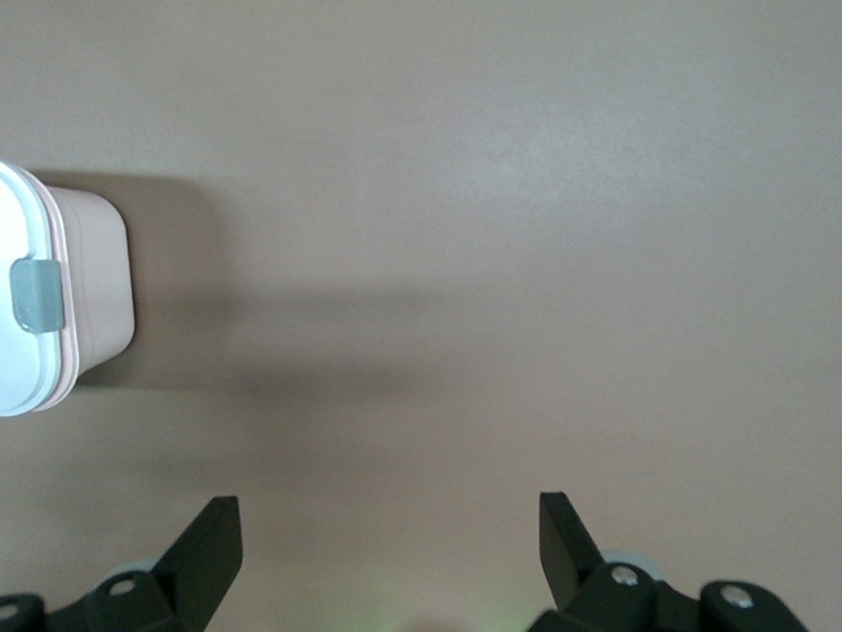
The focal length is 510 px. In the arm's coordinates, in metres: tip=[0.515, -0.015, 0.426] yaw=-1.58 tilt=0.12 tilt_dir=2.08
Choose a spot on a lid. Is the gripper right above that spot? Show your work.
Lid: pixel (30, 275)
Going straight down, the gripper lands at: (451, 304)
Offset right in the picture ≈ -0.323 m
Offset up in the picture ≈ 0.053 m
Picture right, in the arm's axes = (cos(yaw), sin(yaw)) = (cos(-1.58), sin(-1.58)) = (-0.009, -1.000)
Picture up, in the arm's axes = (-sin(yaw), cos(yaw)) = (1.000, -0.009)
Move = offset right * picture right + offset up * picture up = -0.323 * (-0.009, -1.000) + 0.053 * (1.000, -0.009) = (0.056, 0.323) m
Target = tip + move = (0.515, -0.015) + (0.056, 0.323) = (0.571, 0.308) m
Distance to move = sqrt(0.056^2 + 0.323^2) = 0.328 m
Lined up (within 0.02 m)? 0.328 >= 0.02, so no
